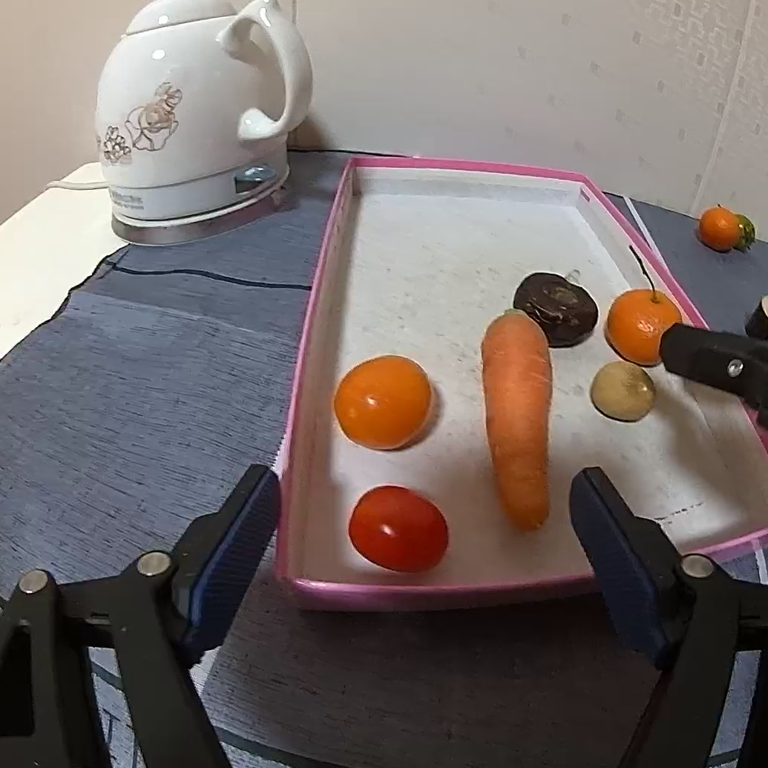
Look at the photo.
To grasp the carrot, the gripper must open about 2.3 centimeters.
By my estimate, the white kettle is 23.5 centimeters from the camera.
